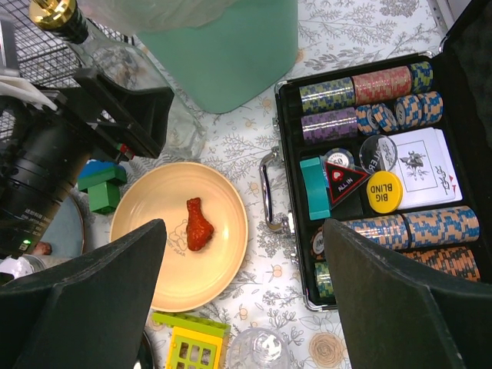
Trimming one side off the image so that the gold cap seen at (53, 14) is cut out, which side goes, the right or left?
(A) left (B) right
(A) left
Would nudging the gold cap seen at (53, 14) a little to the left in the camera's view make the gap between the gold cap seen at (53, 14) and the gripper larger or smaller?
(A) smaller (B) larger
(B) larger
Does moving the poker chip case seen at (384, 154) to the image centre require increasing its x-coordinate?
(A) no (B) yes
(A) no
